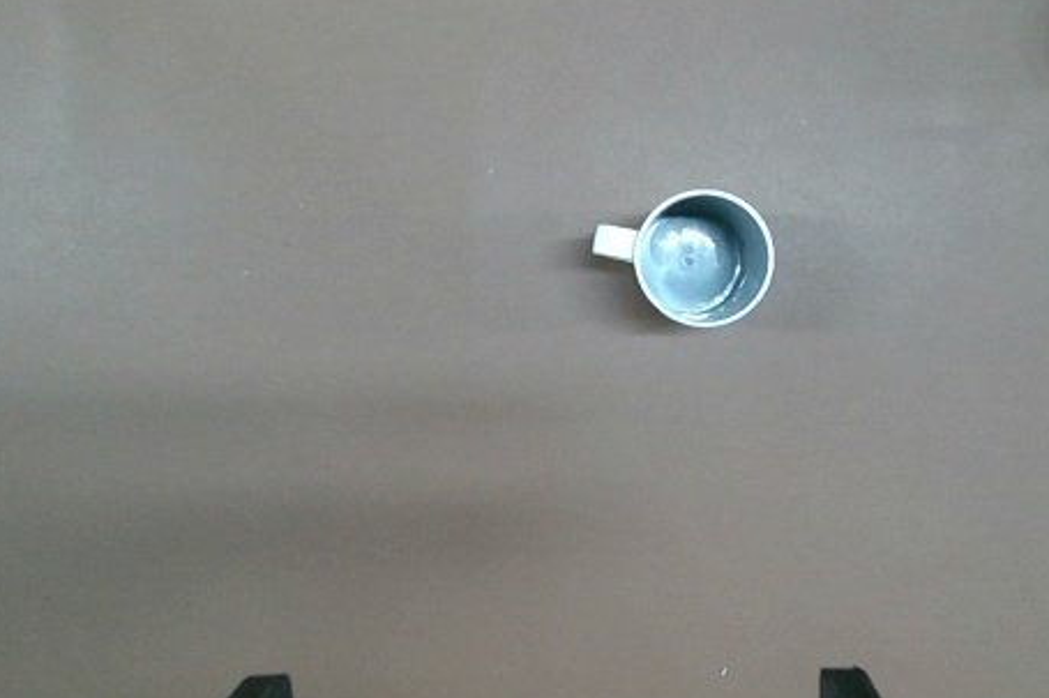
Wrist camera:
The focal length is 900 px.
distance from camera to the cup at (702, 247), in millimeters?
597
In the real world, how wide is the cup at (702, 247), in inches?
3.6
